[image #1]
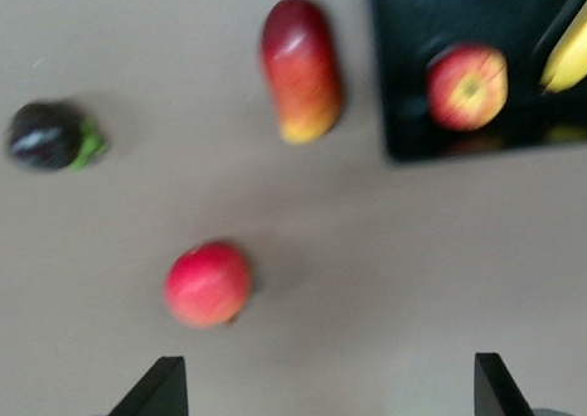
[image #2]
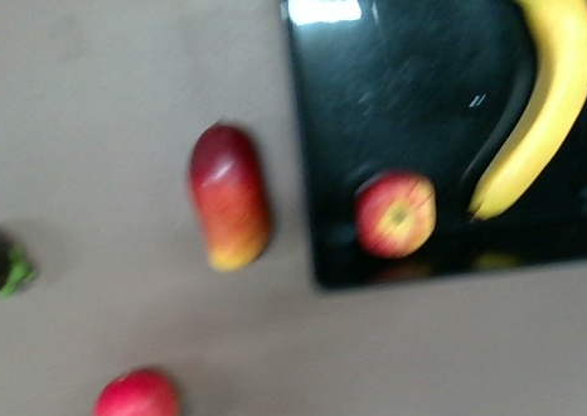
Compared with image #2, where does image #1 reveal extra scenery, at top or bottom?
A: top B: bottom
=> B
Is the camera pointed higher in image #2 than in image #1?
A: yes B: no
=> A
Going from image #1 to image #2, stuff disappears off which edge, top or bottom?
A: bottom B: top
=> A
